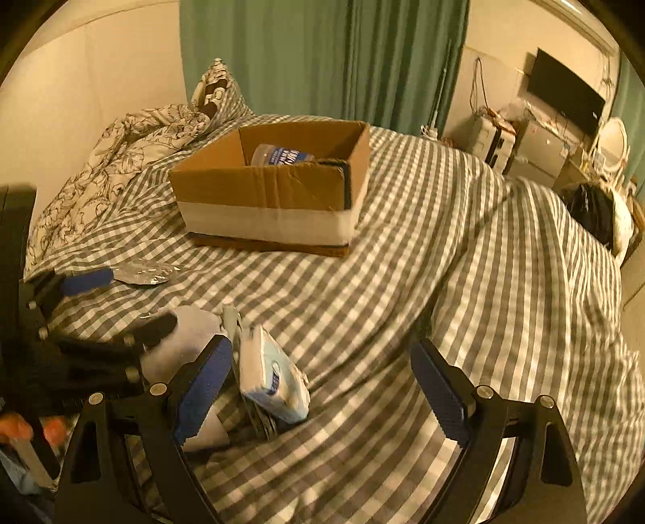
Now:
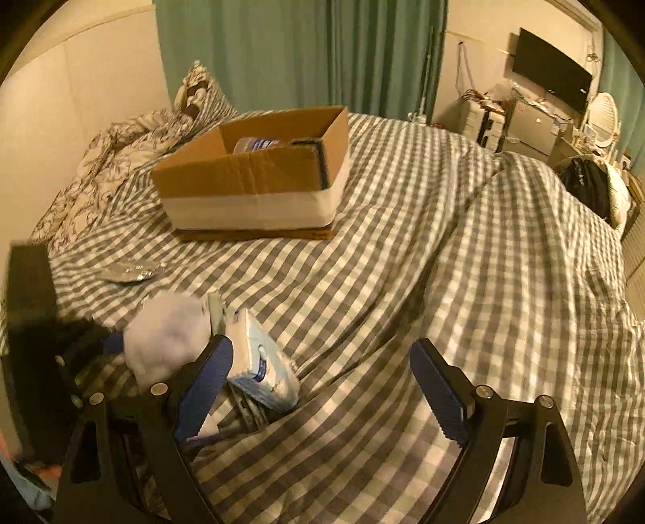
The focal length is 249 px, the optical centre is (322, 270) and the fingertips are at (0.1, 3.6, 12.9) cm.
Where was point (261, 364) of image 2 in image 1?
[274, 379]
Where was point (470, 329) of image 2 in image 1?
[474, 353]
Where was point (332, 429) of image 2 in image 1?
[342, 440]
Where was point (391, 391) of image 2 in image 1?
[398, 406]
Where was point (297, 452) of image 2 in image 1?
[309, 461]
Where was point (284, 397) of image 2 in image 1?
[295, 409]
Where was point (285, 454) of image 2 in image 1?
[296, 461]
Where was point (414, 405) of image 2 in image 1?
[421, 421]
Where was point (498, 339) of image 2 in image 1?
[498, 364]
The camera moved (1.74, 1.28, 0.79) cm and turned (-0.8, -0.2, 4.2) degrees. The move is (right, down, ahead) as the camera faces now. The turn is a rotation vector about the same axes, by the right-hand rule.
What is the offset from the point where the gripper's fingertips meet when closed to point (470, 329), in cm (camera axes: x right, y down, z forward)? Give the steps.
Same point in image 1: (474, 353)
Lens distortion: too large to triangulate
Estimated depth ≈ 16.6 cm
Right of the camera ≈ 11.6 cm
Down from the camera ≈ 4.6 cm
From the fingertips = (right, down, depth) - fingertips = (11.6, 4.6, 16.6) - (0.1, 3.6, 12.9) = (11.5, 1.0, 3.7) cm
Would closing now pinch that exact spot? no
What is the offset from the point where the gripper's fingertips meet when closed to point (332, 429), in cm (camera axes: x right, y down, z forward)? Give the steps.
Same point in image 1: (342, 440)
Lens distortion: too large to triangulate
Estimated depth ≈ 14.5 cm
Right of the camera ≈ 0.7 cm
Down from the camera ≈ 10.9 cm
From the fingertips = (right, down, depth) - fingertips = (0.7, 10.9, 14.5) - (0.1, 3.6, 12.9) = (0.6, 7.3, 1.6) cm
Would closing now pinch that exact spot? no
